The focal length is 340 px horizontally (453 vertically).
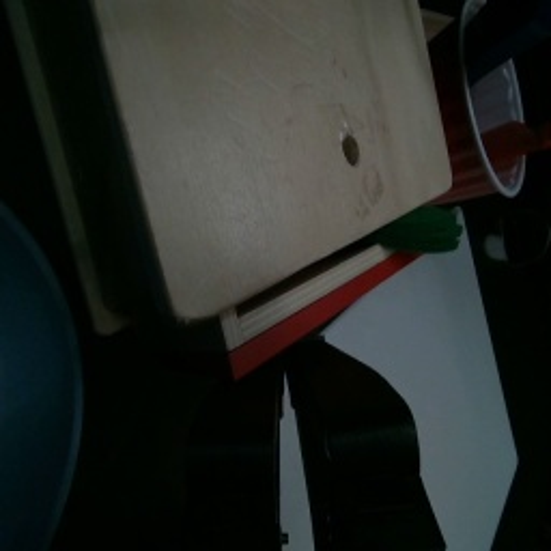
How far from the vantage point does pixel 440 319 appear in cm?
37.5

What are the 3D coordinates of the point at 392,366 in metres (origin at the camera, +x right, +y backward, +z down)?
(0.109, -0.315, 0.062)

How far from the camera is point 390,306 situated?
1.051ft

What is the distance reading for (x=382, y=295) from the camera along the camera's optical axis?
1.031 ft

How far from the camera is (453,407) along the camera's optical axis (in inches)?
14.77

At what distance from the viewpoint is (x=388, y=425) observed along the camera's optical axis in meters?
0.072

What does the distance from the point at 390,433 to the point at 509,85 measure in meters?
0.270

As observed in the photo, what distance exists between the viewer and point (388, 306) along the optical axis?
318 millimetres

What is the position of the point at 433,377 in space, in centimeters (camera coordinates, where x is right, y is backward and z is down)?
(16.7, -35.7, 7.9)

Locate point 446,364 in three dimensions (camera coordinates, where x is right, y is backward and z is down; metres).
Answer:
(0.191, -0.376, 0.073)

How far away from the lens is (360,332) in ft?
0.955

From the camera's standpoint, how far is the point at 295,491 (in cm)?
23.3

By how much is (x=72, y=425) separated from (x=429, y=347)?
0.335 meters

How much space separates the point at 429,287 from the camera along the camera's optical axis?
14.46 inches

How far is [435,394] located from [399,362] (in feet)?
0.234
